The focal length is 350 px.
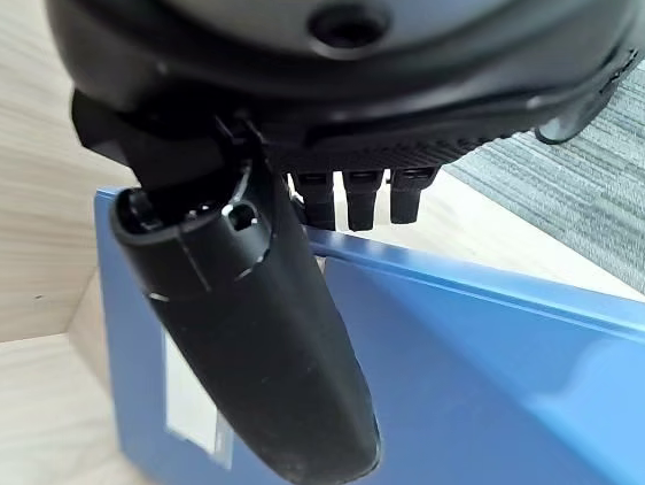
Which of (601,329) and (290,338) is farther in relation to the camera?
(601,329)

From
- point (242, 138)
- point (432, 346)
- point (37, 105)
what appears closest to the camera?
point (242, 138)

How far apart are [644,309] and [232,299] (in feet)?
0.348

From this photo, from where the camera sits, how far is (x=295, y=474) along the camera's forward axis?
8.4 centimetres

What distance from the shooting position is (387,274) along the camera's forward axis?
0.113m

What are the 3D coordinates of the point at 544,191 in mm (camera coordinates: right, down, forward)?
(463, -106, 746)

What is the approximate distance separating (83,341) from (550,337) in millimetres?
400

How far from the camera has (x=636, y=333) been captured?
0.287 feet

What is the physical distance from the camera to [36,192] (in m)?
0.263

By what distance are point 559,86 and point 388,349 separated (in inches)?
3.47

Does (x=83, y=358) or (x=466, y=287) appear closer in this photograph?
(x=466, y=287)

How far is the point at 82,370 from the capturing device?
32.2cm

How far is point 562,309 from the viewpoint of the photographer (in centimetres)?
9.3

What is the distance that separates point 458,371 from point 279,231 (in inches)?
3.19

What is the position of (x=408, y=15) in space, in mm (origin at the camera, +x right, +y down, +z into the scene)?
(10, -28, 44)

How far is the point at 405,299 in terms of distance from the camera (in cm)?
11.2

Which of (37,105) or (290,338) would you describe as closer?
(290,338)

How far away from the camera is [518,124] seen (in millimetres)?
62

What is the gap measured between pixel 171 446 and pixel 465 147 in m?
0.252

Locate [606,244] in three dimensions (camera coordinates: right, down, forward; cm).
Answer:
(54.1, 0.4, 67.8)

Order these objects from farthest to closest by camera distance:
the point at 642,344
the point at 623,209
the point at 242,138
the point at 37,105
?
the point at 623,209, the point at 37,105, the point at 642,344, the point at 242,138

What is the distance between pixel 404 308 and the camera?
113mm
